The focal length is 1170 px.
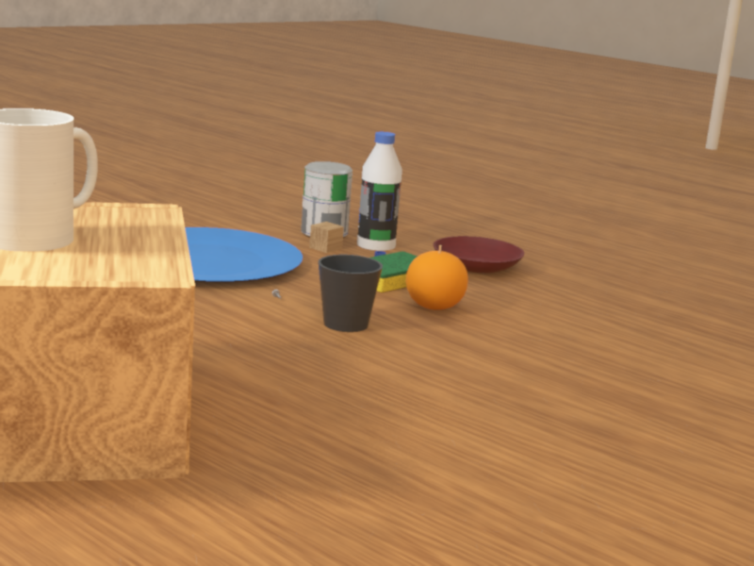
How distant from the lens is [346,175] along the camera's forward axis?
1786mm

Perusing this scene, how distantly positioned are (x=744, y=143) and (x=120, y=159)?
5.317 ft

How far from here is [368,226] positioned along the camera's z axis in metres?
1.77

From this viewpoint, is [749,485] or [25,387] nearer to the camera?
[25,387]

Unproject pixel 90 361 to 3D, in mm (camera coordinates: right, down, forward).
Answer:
(-241, 66, 983)

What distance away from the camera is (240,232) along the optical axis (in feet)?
5.79

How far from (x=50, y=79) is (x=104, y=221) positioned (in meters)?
2.08

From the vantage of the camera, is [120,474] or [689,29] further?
[689,29]

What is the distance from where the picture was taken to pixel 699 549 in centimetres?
98.5

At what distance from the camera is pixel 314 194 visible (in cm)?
178.7

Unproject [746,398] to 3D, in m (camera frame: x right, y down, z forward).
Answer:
(0.418, 0.130, 1.319)

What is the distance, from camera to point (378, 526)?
97.8 centimetres

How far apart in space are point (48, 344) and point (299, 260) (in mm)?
698

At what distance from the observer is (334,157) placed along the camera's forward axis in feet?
7.95

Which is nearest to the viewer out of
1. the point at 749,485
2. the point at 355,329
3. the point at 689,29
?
the point at 749,485

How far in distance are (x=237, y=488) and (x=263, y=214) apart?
954 millimetres

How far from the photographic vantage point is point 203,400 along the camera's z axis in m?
1.20
